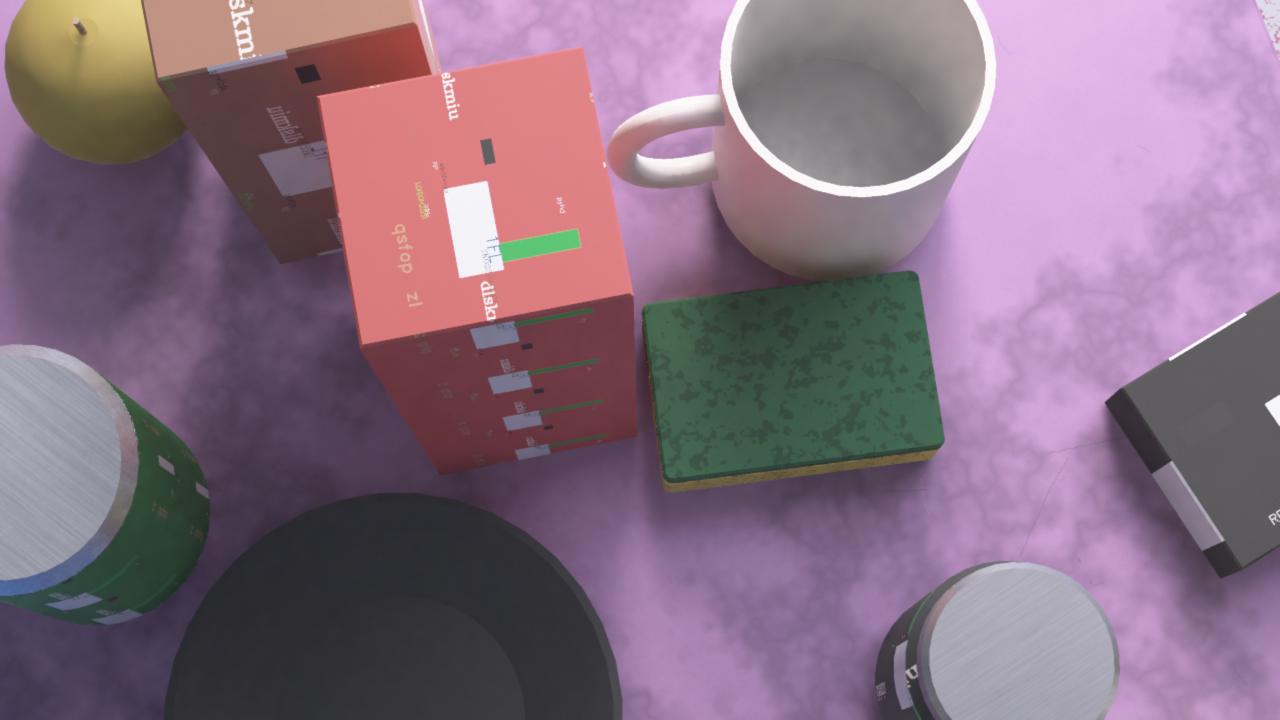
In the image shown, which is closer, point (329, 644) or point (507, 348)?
point (507, 348)

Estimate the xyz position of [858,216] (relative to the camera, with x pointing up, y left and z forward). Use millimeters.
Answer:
(44, -68, 644)

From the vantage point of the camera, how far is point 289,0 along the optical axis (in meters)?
0.55

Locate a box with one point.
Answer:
(487, 258)

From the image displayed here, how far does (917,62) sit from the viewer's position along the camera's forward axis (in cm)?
70.8

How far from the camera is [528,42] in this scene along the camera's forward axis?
74.4cm

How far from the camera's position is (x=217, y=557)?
706 mm

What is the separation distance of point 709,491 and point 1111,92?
20.3 cm

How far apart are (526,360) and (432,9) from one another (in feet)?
0.74

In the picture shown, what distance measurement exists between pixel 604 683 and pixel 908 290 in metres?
0.17

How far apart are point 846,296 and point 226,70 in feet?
0.78

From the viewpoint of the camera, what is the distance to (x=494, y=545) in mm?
688

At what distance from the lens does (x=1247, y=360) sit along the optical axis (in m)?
0.69

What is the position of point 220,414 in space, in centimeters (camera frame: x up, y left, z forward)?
(-1.9, 14.4, 71.6)

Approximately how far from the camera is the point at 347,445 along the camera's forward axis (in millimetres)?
713

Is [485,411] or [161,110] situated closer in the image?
[485,411]

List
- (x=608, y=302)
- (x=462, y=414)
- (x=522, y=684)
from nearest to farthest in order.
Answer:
(x=608, y=302), (x=462, y=414), (x=522, y=684)

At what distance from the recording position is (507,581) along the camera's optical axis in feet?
2.26
